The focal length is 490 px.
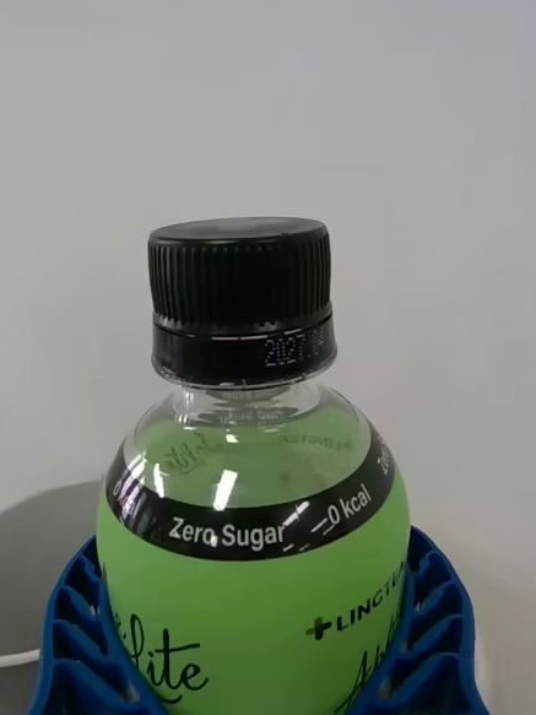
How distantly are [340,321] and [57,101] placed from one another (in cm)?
27.1

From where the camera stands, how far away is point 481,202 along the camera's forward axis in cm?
27.4

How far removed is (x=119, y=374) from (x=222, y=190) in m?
0.19

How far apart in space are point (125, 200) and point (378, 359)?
225 millimetres

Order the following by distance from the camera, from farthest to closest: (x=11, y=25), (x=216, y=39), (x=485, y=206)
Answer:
(x=11, y=25), (x=216, y=39), (x=485, y=206)

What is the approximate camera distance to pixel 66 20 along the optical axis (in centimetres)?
33.6

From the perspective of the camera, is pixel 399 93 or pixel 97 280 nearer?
pixel 399 93

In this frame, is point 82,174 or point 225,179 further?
point 82,174

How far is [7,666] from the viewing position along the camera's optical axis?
276 millimetres

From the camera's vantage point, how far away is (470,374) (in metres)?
0.30

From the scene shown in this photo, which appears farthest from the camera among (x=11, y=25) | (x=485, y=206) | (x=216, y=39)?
(x=11, y=25)

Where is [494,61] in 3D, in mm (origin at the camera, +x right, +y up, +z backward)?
(117, 153, -254)

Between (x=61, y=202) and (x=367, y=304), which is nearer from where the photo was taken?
(x=367, y=304)

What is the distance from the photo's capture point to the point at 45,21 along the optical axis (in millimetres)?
341

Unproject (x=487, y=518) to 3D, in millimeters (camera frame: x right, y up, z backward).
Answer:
(148, -108, -325)

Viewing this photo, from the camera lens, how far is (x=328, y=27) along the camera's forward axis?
0.28m

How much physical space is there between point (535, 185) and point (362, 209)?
0.09 metres

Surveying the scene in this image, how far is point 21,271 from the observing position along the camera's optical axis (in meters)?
0.43

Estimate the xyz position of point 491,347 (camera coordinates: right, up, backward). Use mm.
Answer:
(135, 6, -296)

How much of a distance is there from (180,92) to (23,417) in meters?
0.36

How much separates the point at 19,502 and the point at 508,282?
43.7 cm

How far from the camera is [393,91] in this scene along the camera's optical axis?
276 mm

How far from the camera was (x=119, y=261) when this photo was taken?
0.39 metres
